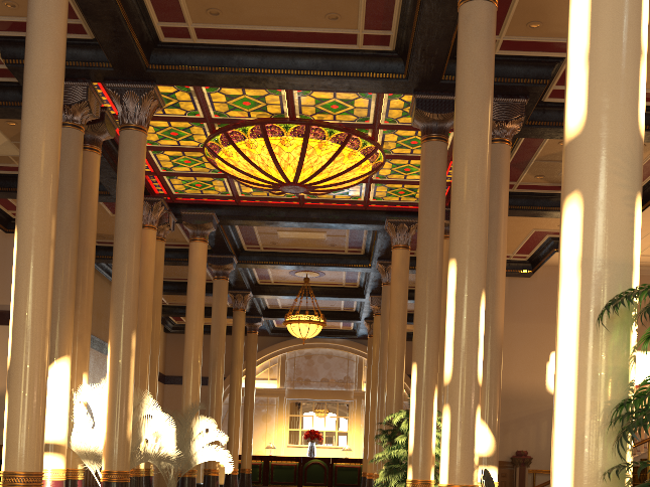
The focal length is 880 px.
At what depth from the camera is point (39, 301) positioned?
800 centimetres

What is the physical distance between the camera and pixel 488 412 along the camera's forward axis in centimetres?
1103

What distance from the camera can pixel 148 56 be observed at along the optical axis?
11620 millimetres

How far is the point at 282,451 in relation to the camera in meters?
32.2

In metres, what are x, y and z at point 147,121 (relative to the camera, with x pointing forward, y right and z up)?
(12.14, -2.33, 1.53)

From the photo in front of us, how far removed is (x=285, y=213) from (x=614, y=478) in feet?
47.9

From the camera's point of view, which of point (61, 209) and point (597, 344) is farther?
point (61, 209)

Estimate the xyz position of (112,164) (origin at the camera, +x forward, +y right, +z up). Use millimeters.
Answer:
(15220, -3524, 1241)

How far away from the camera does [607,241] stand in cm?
384

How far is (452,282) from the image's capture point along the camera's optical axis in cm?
803

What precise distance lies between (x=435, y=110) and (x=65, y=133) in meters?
4.78

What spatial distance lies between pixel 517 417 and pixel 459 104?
14.7 metres

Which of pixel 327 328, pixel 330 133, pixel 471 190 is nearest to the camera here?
pixel 471 190

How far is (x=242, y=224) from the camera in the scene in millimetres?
18295

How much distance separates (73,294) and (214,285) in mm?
9201

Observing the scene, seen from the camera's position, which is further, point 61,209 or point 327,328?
point 327,328

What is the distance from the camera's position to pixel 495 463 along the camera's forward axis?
35.8 feet

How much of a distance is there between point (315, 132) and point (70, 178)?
12.3ft

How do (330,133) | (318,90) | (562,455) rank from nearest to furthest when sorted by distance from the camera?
1. (562,455)
2. (318,90)
3. (330,133)

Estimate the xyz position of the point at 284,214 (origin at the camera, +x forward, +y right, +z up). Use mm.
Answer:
(17958, -809, 529)

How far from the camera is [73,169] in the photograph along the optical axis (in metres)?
11.9

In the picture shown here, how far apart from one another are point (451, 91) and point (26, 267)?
20.0ft

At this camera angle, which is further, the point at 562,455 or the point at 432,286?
the point at 432,286
